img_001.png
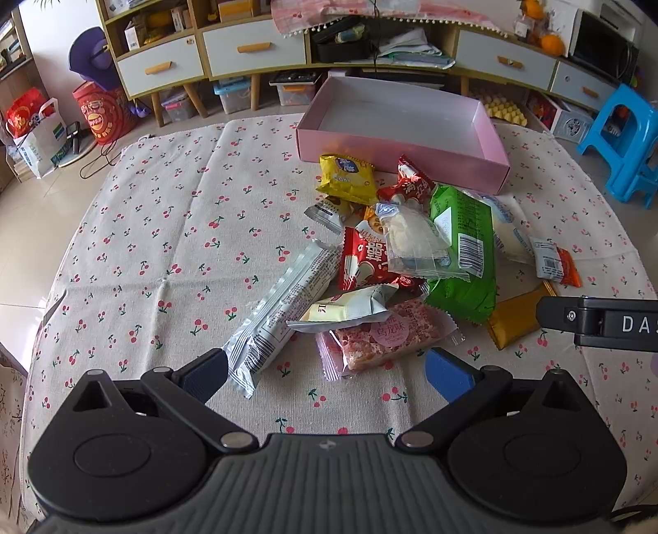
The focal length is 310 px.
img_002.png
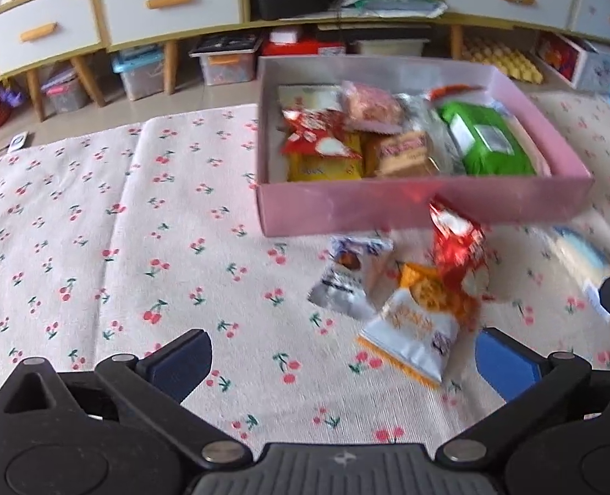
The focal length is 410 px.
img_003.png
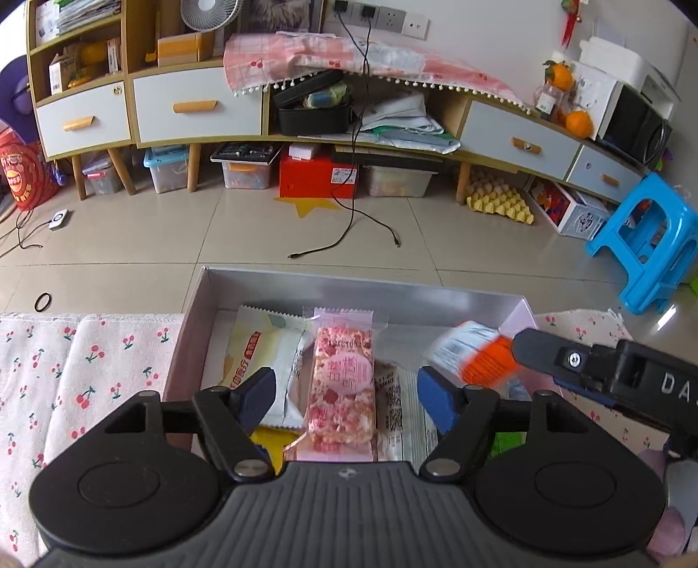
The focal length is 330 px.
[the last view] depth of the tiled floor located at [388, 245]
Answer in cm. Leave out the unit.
84.0
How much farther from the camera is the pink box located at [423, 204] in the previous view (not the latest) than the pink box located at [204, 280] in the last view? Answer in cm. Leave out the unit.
6.0
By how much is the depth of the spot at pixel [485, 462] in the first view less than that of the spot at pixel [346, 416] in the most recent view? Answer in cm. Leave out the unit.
11.5
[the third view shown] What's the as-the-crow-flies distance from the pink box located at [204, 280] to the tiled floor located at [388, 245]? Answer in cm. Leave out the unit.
68.4
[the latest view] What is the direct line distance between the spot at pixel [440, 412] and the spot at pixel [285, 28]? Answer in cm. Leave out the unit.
107.2
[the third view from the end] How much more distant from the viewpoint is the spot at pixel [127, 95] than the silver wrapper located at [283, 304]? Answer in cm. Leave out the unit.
68.6
